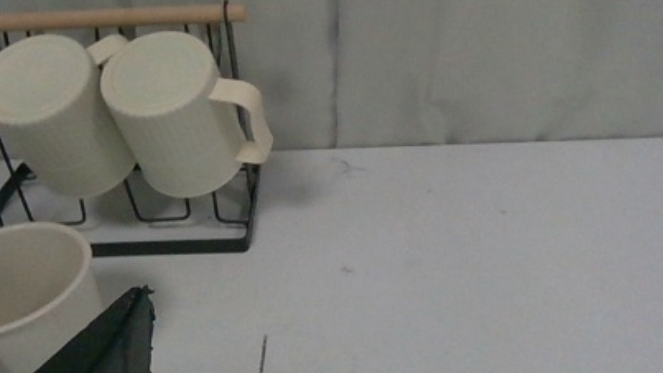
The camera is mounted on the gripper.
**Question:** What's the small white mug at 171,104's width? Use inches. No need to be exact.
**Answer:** Somewhere near 3 inches.

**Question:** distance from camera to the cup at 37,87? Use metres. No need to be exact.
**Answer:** I'd say 0.41 metres.

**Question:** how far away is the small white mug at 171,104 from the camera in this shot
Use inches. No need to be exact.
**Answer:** 16 inches.

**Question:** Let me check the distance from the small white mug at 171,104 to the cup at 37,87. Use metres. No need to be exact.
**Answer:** Straight line: 0.09 metres.

